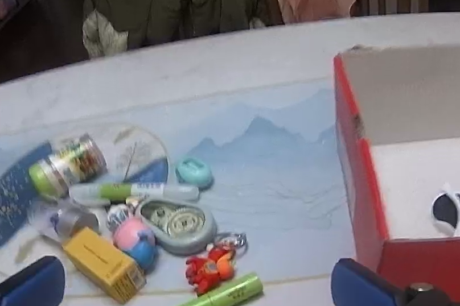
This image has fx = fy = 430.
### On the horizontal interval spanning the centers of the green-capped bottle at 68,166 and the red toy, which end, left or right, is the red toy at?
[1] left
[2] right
2

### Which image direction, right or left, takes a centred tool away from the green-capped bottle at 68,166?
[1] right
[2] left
1

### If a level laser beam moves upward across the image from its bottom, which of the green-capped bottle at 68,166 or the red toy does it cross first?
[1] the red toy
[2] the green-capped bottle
1

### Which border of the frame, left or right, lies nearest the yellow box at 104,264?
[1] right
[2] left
2

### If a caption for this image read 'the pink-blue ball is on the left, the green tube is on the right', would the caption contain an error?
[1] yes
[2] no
2

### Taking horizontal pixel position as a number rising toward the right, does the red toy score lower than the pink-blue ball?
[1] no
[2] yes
1

